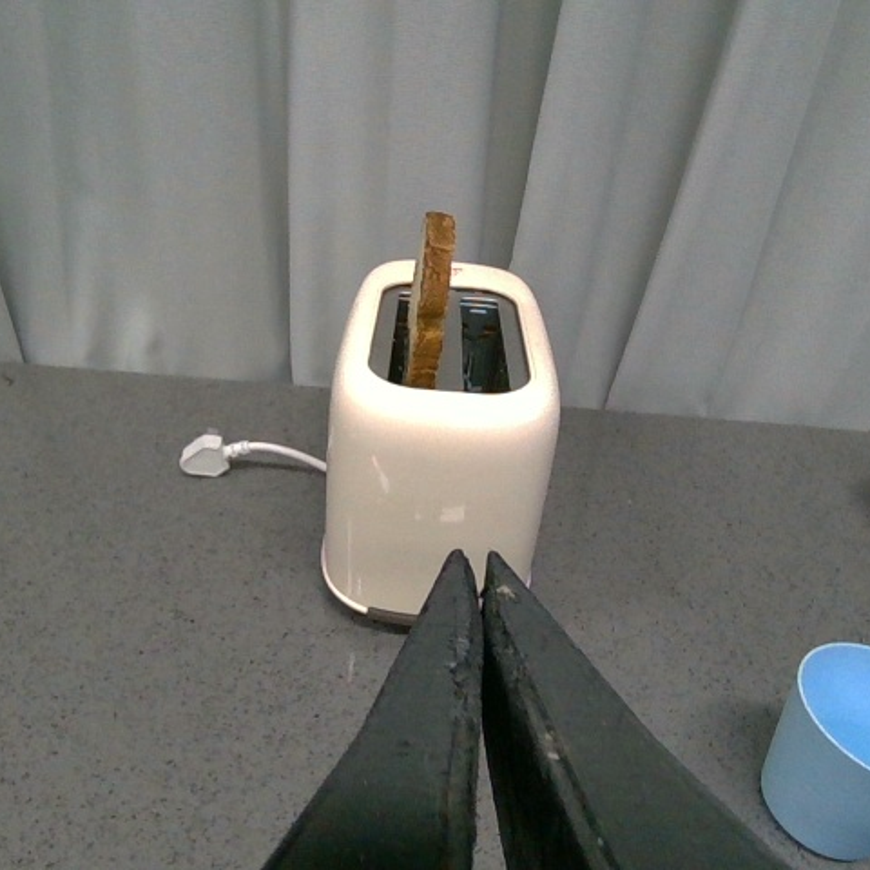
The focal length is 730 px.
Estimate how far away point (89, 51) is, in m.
0.570
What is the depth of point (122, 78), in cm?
58.0
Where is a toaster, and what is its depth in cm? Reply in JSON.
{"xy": [441, 470], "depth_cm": 38.4}
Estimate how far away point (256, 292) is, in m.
0.674
